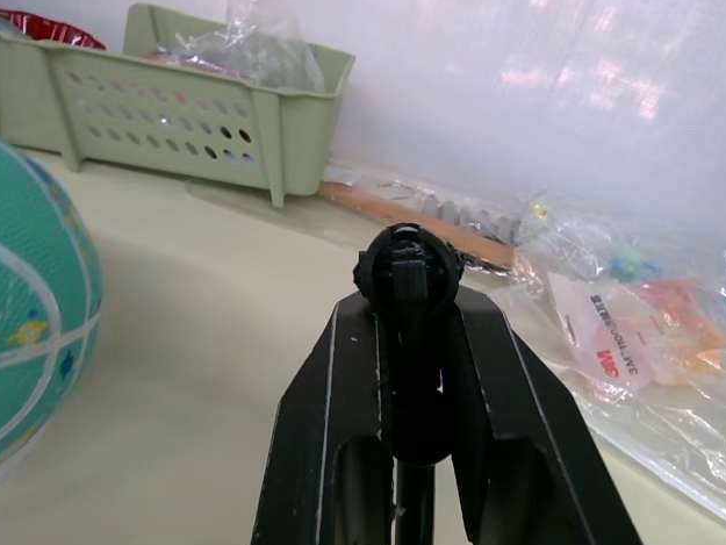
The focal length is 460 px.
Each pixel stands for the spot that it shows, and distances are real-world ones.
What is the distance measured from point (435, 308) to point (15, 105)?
469 millimetres

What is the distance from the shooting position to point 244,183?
1.381 ft

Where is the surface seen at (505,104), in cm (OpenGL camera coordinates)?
(18.7, 22.0, -59.0)

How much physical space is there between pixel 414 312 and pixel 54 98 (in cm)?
43.0

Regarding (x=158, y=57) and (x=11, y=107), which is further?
(x=158, y=57)

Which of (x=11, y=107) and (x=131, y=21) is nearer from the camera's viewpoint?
(x=11, y=107)

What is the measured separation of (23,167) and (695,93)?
65.9cm

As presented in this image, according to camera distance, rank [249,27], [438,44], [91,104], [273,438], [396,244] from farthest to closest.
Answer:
[438,44]
[249,27]
[91,104]
[396,244]
[273,438]

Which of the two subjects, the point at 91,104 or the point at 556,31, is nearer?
the point at 91,104

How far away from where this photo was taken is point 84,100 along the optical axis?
38.2cm

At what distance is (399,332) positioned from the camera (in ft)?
0.26

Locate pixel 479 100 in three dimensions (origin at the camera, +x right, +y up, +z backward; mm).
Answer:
(153, 227, -595)

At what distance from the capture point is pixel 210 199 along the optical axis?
44.1 centimetres

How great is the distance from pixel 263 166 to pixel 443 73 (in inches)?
12.32

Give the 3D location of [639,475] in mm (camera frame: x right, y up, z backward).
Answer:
(190, -140, -310)

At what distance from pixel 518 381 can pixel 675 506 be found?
0.33 m

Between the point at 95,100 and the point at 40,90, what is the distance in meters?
0.05

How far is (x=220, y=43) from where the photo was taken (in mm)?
500

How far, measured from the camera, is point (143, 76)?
0.37 m

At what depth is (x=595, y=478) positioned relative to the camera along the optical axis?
57 millimetres

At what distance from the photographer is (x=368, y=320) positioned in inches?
3.06

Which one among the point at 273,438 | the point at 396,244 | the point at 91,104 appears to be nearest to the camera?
the point at 273,438

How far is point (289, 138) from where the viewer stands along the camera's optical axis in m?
0.40
